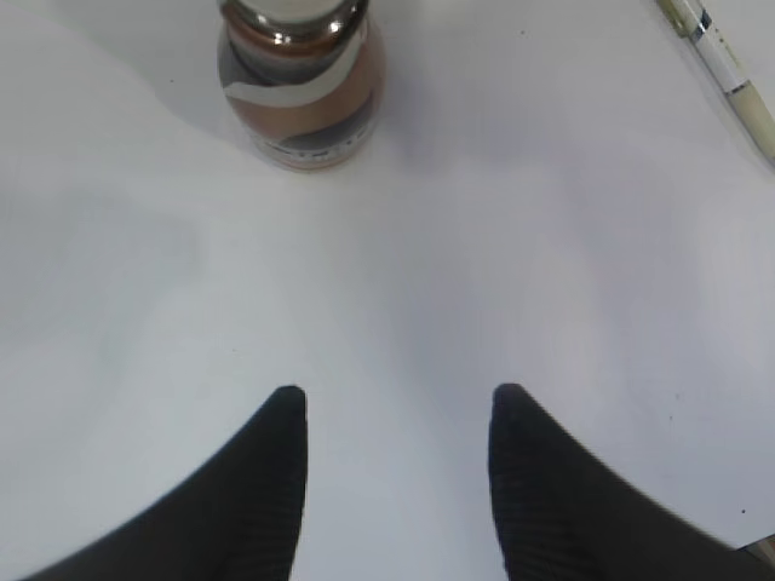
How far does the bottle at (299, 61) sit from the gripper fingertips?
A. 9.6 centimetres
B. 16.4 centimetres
A.

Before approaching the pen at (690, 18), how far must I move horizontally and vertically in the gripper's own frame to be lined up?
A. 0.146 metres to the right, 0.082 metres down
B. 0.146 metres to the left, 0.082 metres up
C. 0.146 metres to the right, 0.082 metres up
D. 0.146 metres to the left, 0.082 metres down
C.

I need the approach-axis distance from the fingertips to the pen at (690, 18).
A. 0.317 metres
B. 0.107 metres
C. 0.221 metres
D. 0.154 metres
C.

